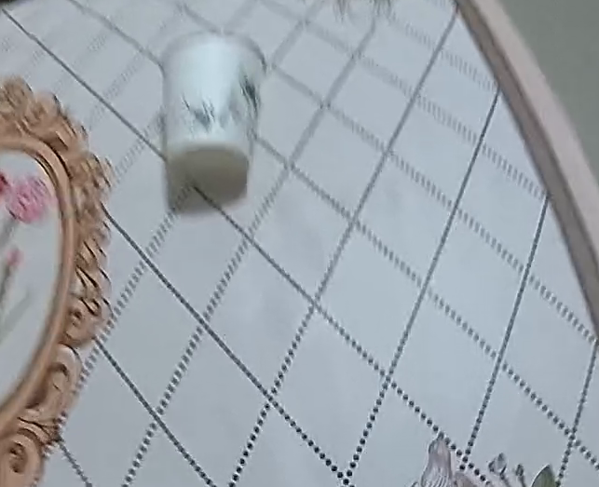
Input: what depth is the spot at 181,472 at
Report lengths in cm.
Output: approx. 28.5 cm
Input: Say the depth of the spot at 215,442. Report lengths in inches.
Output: approx. 11.5 in
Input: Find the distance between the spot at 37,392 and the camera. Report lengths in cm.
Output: approx. 31.3 cm
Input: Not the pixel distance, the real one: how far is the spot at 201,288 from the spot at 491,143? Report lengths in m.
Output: approx. 0.219 m
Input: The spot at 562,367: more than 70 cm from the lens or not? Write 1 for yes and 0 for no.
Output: 0
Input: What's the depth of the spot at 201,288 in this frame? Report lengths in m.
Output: approx. 0.339 m
